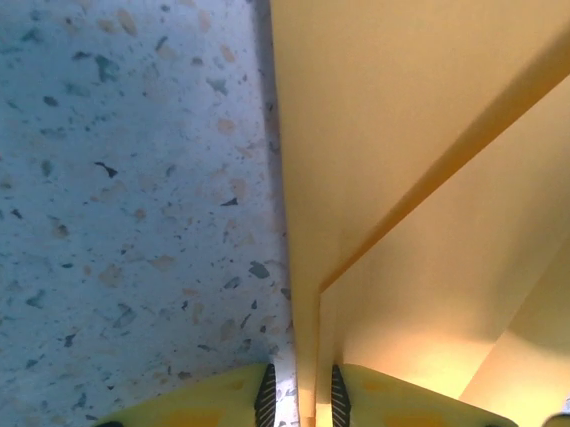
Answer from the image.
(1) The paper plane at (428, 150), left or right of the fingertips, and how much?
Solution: For the paper plane at (428, 150): 2.5 cm right.
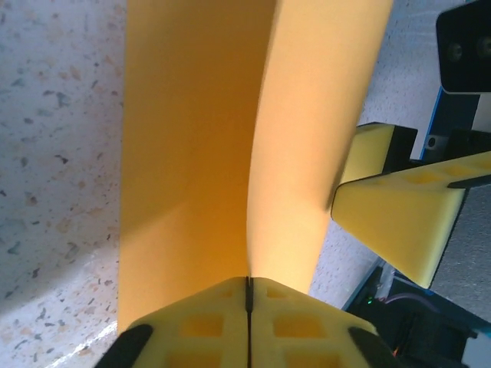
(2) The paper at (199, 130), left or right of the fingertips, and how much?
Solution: For the paper at (199, 130): 1.7 cm left.
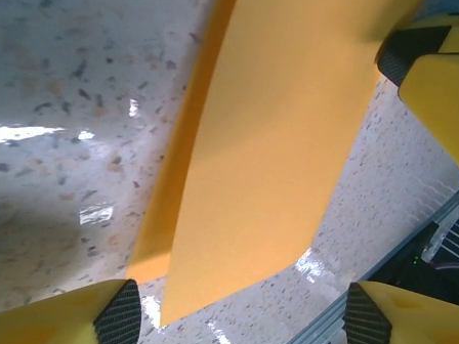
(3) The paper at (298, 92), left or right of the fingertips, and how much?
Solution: For the paper at (298, 92): 1.7 cm right.
